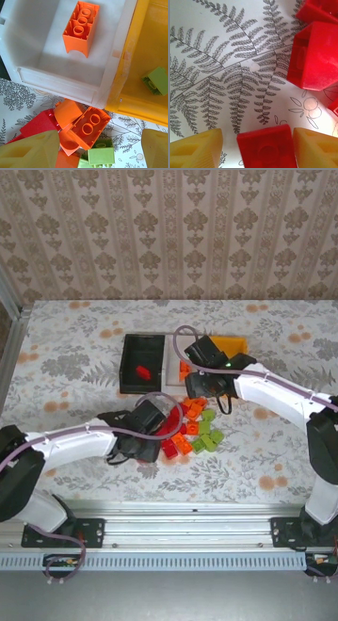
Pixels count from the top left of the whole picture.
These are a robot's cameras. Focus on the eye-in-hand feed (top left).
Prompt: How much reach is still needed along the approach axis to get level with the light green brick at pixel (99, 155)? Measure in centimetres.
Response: 4.1

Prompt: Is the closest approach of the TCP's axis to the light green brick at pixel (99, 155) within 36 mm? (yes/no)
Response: No.

